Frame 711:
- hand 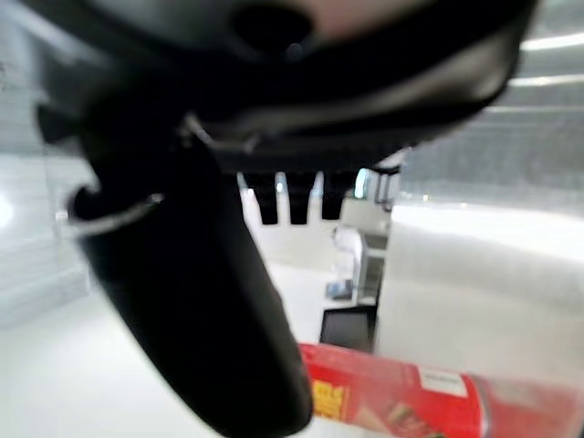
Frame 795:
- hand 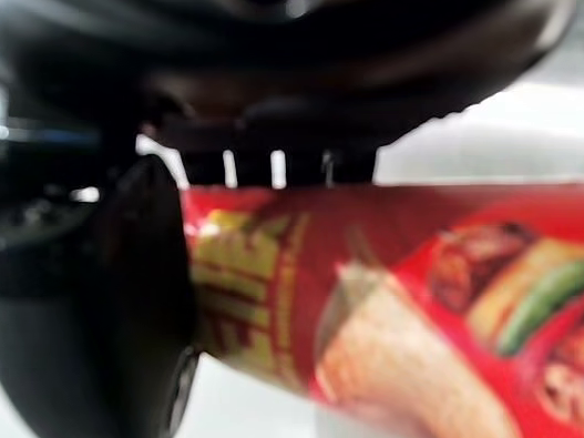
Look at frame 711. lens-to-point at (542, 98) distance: 201 millimeters
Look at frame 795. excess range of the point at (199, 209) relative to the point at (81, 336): 35 millimeters
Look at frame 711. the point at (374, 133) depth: 59 millimeters
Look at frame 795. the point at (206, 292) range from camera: 79 millimeters
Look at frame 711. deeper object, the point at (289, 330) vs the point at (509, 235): the point at (509, 235)
